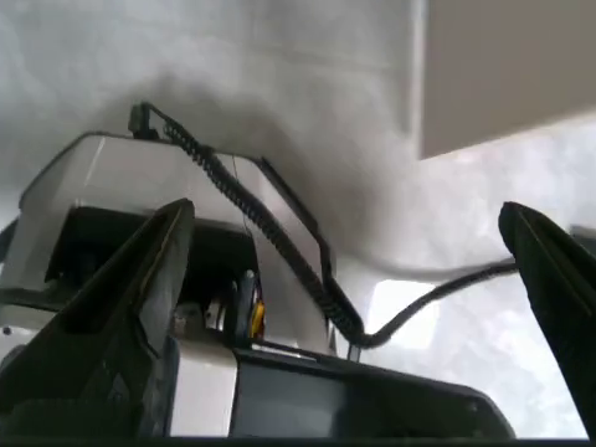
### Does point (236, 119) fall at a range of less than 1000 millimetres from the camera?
Yep.

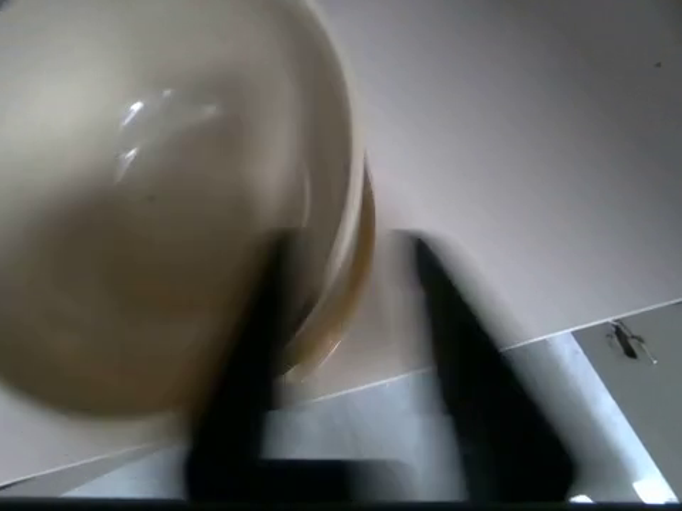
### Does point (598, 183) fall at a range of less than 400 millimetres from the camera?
Yep.

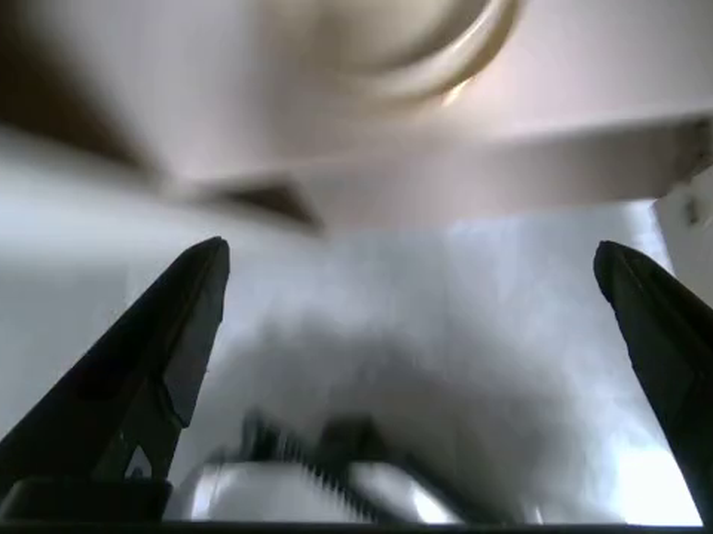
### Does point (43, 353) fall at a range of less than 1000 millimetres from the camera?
Yep.

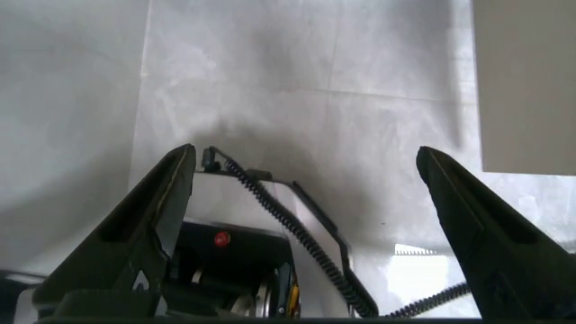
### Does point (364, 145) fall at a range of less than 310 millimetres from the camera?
Nope.

